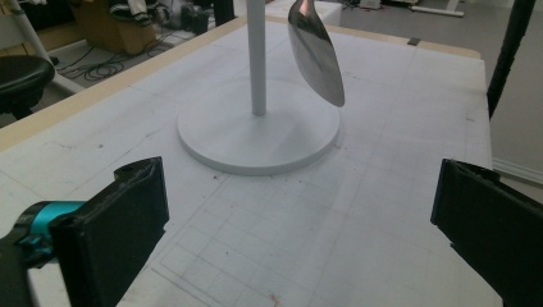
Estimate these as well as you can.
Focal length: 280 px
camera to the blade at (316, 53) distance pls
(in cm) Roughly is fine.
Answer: 23
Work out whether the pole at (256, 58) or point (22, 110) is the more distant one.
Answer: point (22, 110)
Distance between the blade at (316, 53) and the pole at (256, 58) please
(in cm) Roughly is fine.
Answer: 10
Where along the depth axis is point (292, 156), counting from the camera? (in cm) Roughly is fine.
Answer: 30
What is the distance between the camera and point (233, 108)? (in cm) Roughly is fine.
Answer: 37
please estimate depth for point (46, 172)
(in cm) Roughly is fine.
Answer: 30
